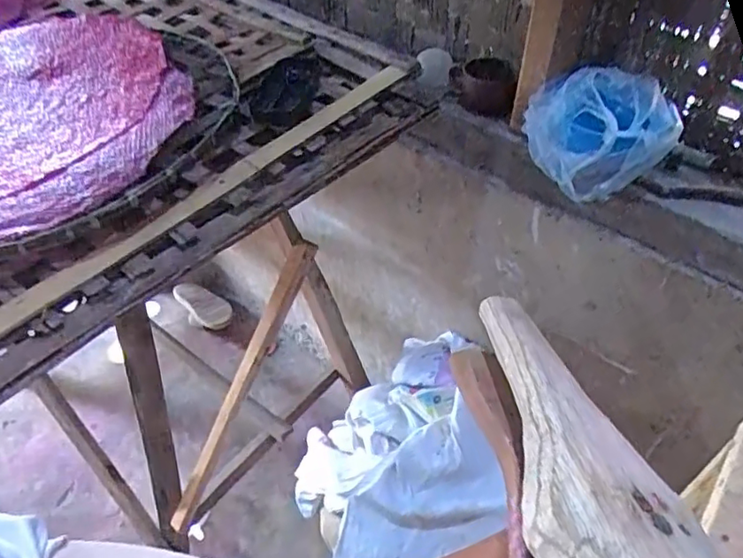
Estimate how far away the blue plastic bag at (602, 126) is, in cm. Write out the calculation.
Edge pixels: (537, 166), (659, 82)
Real size ≈ 18.1 cm
Size in pixels = sqrt((659 - 537)^2 + (166 - 82)^2) = 148 px
Focal length ≈ 600 px
Depth = focal length * real size / size in pixels = 600 * 18.1 / 148 = 73.4 cm
